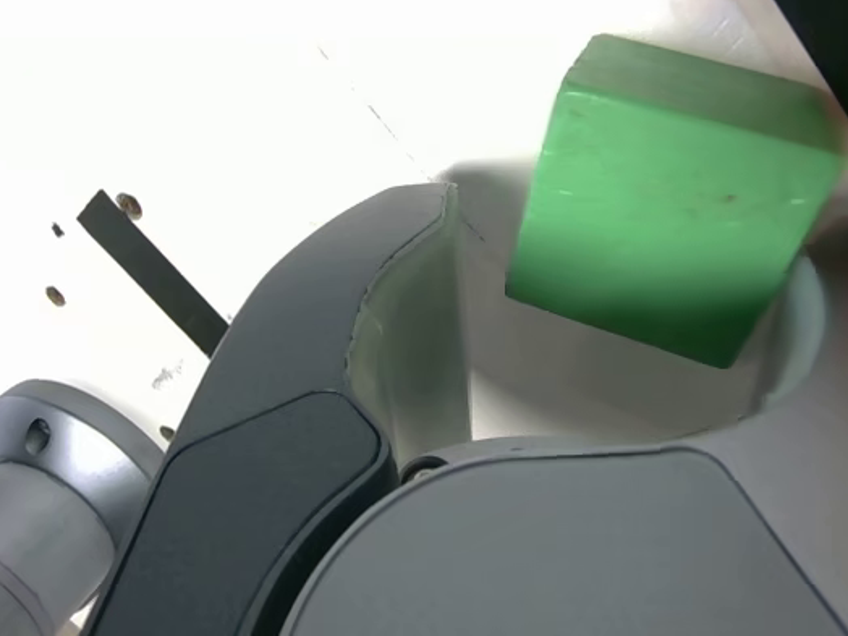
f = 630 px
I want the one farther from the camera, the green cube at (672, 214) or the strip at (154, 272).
It would be the strip.
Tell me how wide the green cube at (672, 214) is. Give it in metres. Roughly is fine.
Maybe 0.04 metres.
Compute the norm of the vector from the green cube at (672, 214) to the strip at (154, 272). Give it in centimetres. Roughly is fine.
Approximately 17 centimetres.
